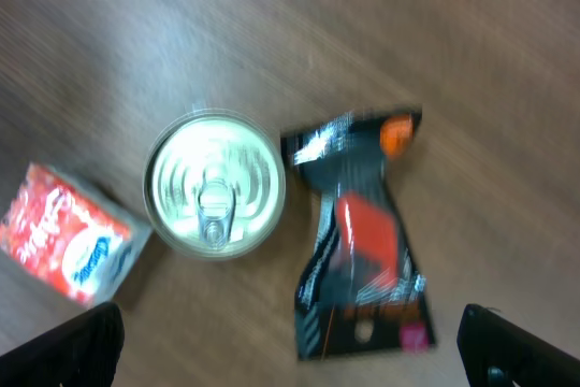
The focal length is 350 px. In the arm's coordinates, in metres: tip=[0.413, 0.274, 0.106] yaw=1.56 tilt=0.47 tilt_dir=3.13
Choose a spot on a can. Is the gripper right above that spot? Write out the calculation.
Can: at (214, 176)
Spot straight below the gripper: (291, 258)
Error right in the picture ≈ -0.040 m
Error up in the picture ≈ 0.046 m
Picture right, in the arm's axes = (cos(yaw), sin(yaw)) = (cos(1.56), sin(1.56)) = (0.011, 1.000)
Picture up, in the arm's axes = (-sin(yaw), cos(yaw)) = (-1.000, 0.011)
Move = error right · picture right + error up · picture up = -0.040 · (0.011, 1.000) + 0.046 · (-1.000, 0.011) = (-0.046, -0.039) m
Goal = tip + move = (0.413, 0.274) + (-0.046, -0.039) = (0.367, 0.235) m
Length of the move = √((-0.046)² + (-0.039)²) = 0.060 m
Lined up (within 0.02 m)? 0.060 ≥ 0.02, so no
